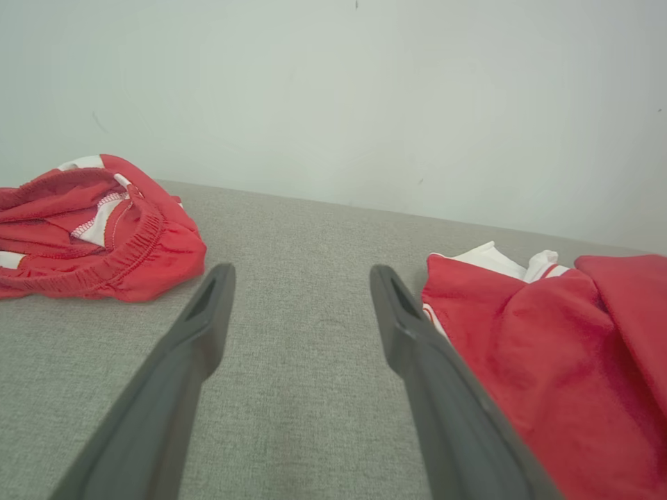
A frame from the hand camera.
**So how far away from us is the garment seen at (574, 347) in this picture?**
Looks like 25.5 centimetres.

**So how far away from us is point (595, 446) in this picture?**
Looks like 20.6 centimetres.

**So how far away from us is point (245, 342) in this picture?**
Looks like 22.1 centimetres.

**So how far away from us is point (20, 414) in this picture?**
Looks like 15.6 centimetres.

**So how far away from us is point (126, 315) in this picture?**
Looks like 21.8 centimetres.

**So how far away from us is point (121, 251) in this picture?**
Looks like 21.0 centimetres.

